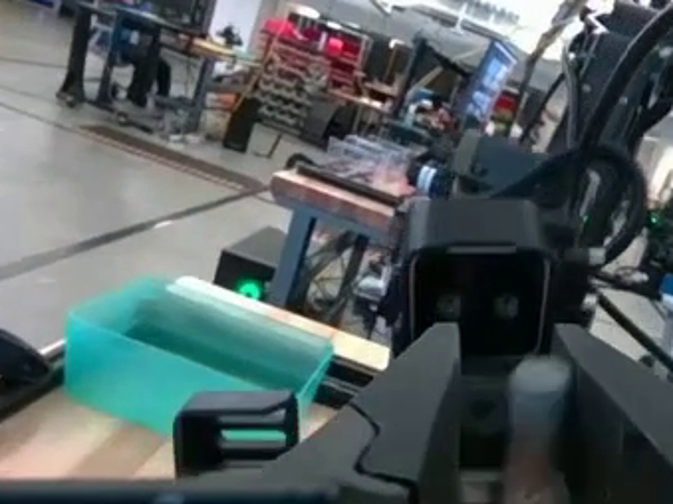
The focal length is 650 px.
[INFO] point (449, 447) z-depth: 3.0 in
[INFO] camera-to-point (110, 171) distance: 169.3 in
[INFO] range to point (558, 461): 3.6 in
[INFO] farther target (point (417, 413), point (36, 358)): point (36, 358)
[INFO] point (660, 407) observed depth: 2.7 in
[INFO] distance camera to point (366, 443): 2.6 in
[INFO] straight-line distance point (558, 461) to point (417, 413): 1.3 in
